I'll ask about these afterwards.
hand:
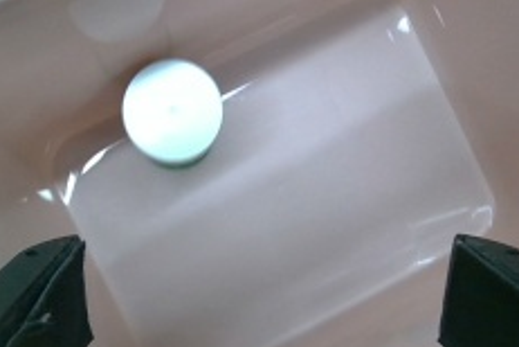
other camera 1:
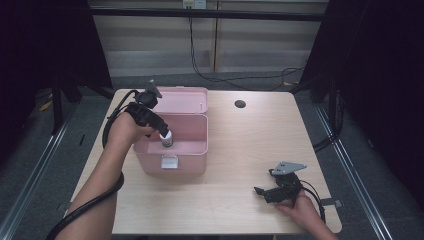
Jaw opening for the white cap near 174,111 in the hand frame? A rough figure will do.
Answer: 4 cm.
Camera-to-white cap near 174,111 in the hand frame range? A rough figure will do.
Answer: 20 cm.
